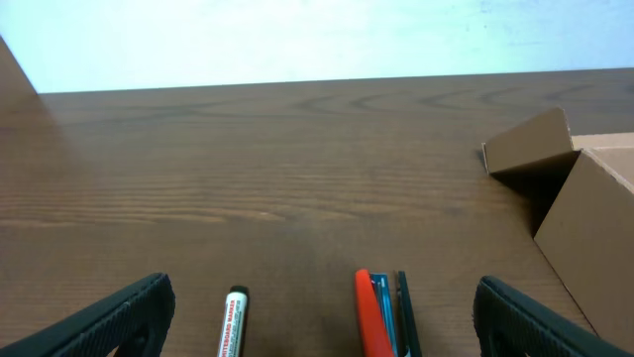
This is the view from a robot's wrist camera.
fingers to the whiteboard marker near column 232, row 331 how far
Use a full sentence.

Right now, the whiteboard marker near column 232, row 331 is 16.4 cm from the gripper tips.

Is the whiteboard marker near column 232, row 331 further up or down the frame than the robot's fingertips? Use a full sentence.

The whiteboard marker near column 232, row 331 is further down in the frame.

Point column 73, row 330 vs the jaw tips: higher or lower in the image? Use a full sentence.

In the image, point column 73, row 330 appears lower than the jaw tips.

